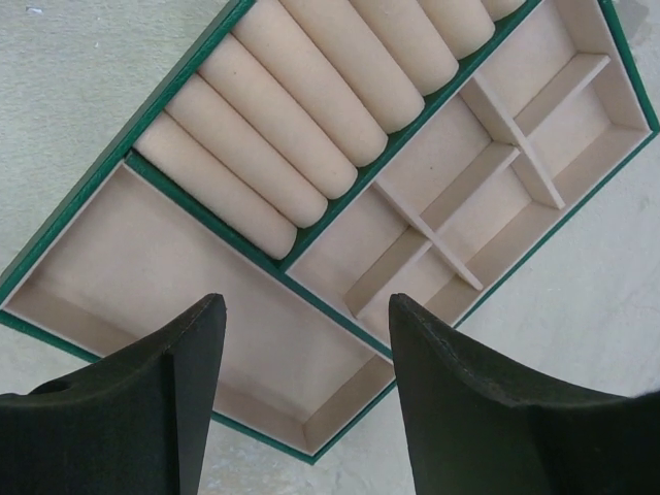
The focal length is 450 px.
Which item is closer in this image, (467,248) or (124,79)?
(124,79)

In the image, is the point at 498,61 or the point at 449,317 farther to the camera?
the point at 449,317

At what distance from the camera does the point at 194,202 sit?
0.462 ft

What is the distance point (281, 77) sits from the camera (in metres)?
0.136

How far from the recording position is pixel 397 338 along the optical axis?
13.5 centimetres

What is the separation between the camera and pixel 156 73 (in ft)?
0.459

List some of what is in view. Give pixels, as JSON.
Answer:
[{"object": "green ring tray", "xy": [175, 98]}]

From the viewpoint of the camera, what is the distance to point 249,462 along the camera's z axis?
0.232 metres

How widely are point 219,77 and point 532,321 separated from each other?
0.215 meters

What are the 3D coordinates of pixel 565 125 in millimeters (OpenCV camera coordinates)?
(100, -52, 195)

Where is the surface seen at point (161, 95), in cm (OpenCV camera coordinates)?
(-4.8, -4.3, 12.4)

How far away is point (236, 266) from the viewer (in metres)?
0.177

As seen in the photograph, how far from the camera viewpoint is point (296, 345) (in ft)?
0.677

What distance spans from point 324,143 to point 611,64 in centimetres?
11.9

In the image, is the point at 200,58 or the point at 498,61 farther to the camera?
the point at 498,61

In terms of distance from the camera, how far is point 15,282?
131 millimetres

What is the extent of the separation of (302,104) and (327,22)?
2.5cm

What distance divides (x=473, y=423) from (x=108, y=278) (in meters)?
0.137
